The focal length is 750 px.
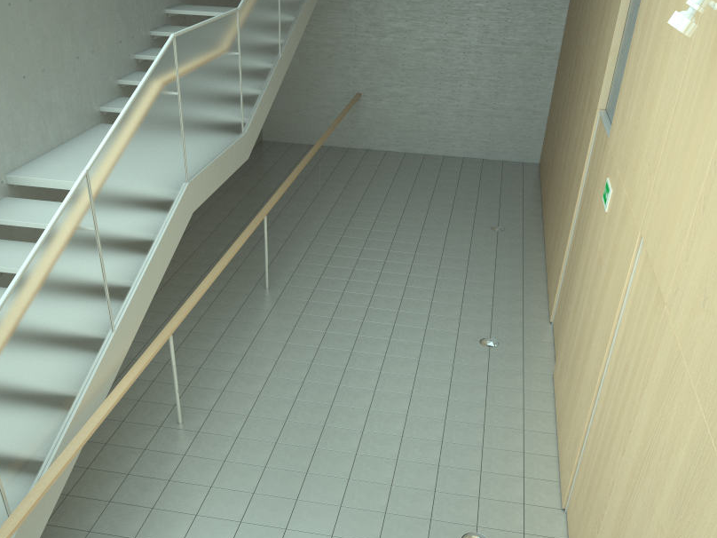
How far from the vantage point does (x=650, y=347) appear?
3.80 metres

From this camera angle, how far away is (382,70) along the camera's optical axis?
13257mm

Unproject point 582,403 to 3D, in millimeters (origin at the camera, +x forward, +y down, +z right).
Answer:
(5194, 914, 1548)

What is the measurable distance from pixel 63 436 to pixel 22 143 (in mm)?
3243

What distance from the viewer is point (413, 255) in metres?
9.52

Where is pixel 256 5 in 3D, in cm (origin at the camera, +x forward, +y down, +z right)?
(780, -233, -95)

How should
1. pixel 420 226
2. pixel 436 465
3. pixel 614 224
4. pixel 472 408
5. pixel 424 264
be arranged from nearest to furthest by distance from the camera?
1. pixel 614 224
2. pixel 436 465
3. pixel 472 408
4. pixel 424 264
5. pixel 420 226

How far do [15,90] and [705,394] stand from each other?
232 inches

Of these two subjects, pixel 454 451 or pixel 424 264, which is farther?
pixel 424 264

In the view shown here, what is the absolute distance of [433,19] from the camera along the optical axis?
12.9 m

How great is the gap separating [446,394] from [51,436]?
3.49 m

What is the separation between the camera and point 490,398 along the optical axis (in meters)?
6.58

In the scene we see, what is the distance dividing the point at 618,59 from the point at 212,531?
5.09 metres

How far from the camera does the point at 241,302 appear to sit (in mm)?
8126

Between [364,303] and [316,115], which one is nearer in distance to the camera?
[364,303]

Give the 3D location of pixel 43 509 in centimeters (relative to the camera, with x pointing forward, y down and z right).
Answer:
(413, 136, -183)

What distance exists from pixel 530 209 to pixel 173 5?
5249 mm

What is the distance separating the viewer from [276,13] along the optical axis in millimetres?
8493

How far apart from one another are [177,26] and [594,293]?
6.22 m

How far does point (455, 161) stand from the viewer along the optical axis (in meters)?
13.3

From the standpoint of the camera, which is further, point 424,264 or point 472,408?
point 424,264

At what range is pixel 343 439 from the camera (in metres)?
5.90

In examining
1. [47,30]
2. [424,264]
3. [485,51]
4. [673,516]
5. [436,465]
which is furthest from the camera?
[485,51]
